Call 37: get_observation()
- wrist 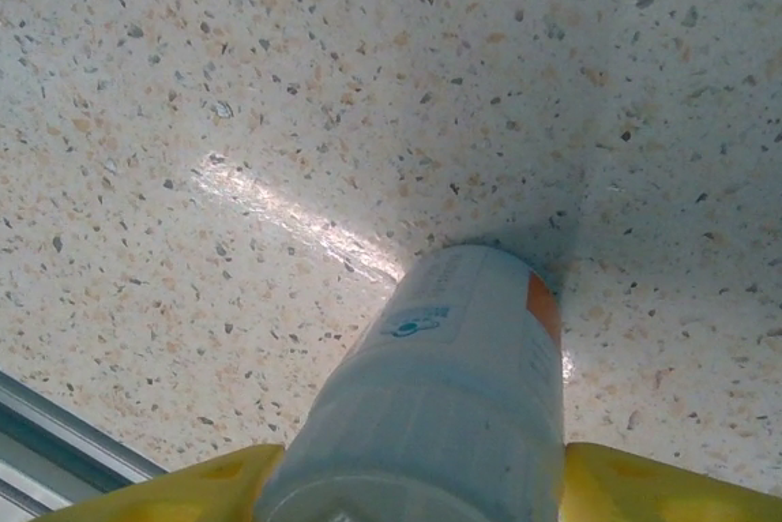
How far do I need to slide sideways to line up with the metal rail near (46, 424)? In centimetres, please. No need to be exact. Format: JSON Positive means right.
{"right_cm": -14}

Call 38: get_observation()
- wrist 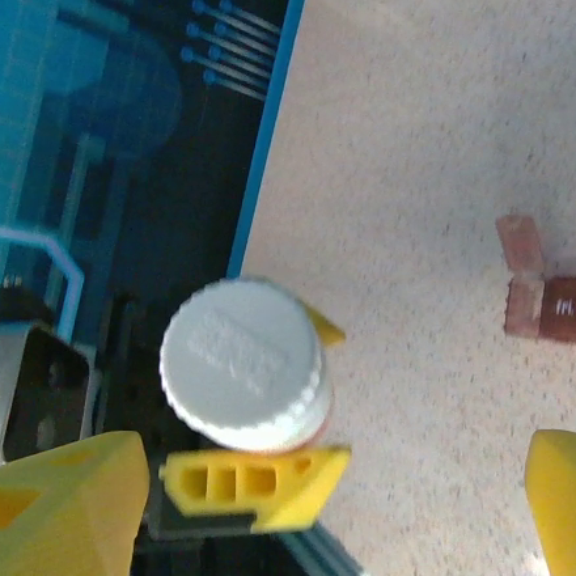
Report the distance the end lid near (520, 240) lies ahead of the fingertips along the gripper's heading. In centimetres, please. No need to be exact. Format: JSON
{"result_cm": 23}

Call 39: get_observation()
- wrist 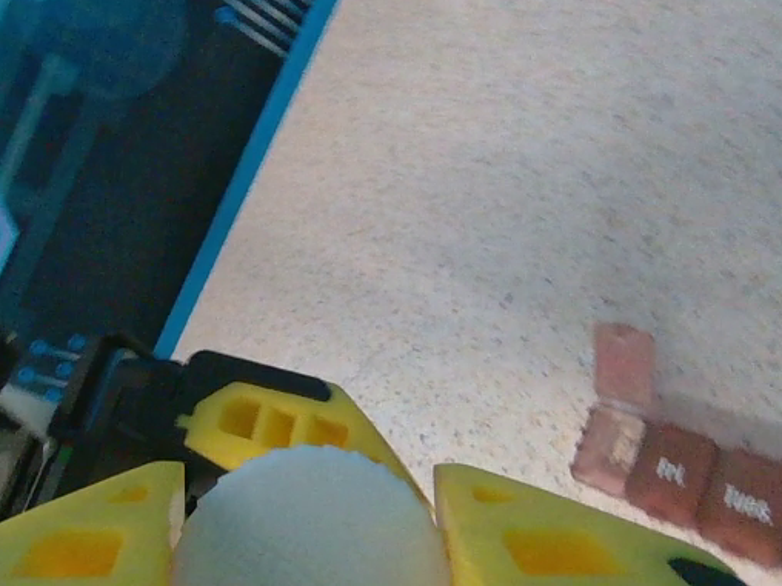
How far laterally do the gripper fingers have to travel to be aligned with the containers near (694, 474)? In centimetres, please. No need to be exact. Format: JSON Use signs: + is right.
{"right_cm": 16}

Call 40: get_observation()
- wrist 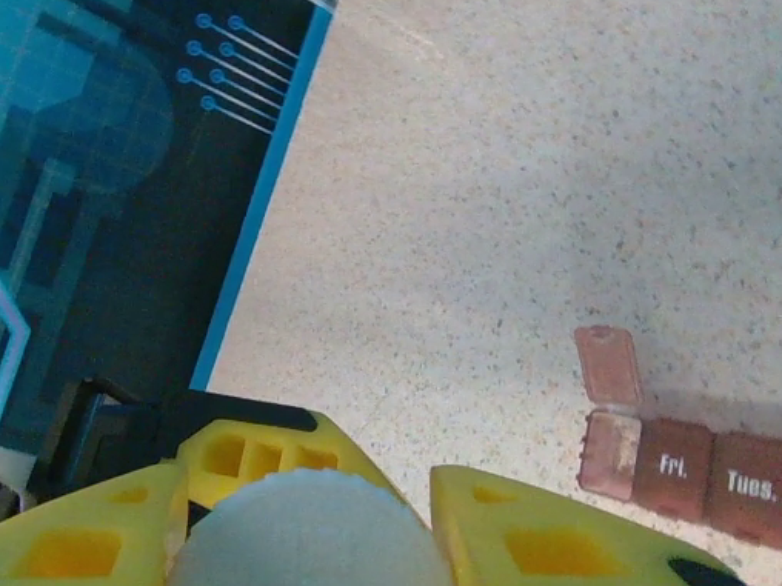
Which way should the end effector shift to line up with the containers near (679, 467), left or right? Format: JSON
{"result": "right"}

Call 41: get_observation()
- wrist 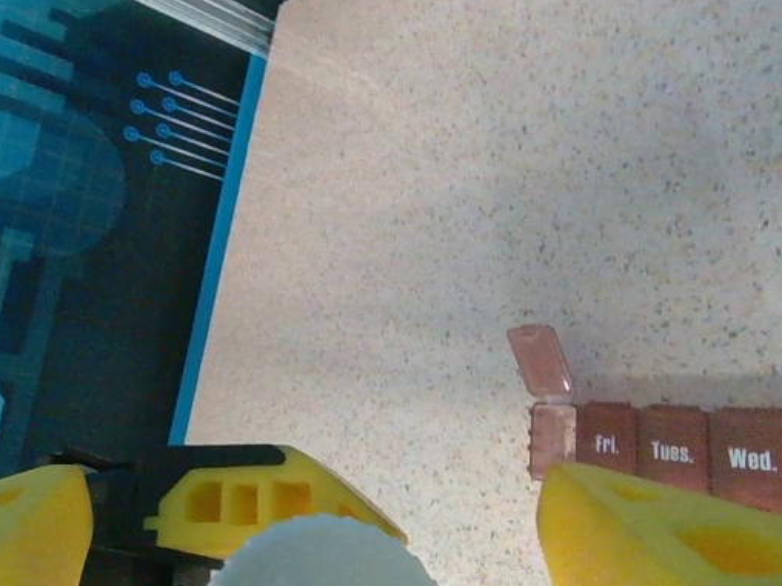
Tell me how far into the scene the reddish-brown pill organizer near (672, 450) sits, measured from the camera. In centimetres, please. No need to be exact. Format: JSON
{"result_cm": 25}

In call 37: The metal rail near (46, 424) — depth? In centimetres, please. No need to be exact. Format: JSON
{"result_cm": 20}

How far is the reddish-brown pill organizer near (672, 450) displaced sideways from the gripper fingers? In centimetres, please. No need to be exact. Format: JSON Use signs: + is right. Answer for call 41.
{"right_cm": 15}

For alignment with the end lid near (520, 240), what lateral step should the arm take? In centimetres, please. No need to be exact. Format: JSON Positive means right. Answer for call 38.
{"right_cm": 12}

